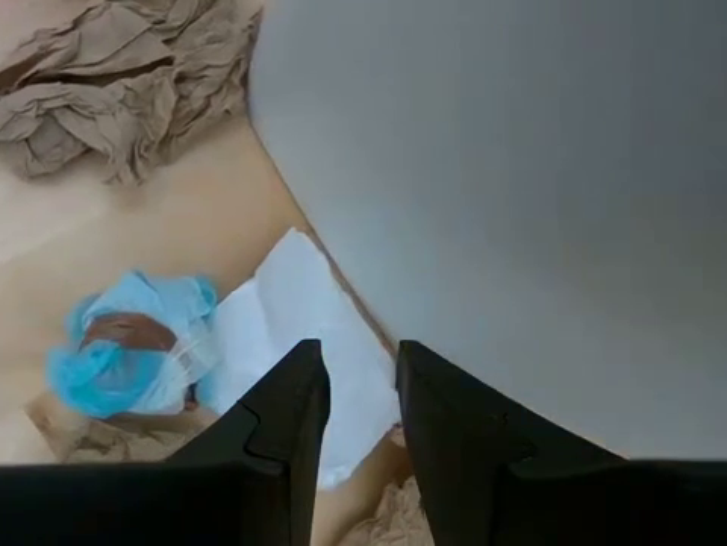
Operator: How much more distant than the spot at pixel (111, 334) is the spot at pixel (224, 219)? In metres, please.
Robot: 0.051 meters
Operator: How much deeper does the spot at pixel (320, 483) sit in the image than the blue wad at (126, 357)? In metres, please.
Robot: 0.055 meters
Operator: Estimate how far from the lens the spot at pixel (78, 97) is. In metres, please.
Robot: 0.152 meters
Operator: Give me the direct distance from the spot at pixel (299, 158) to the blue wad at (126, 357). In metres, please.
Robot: 0.094 meters
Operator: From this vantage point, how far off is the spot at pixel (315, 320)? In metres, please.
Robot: 0.196 meters
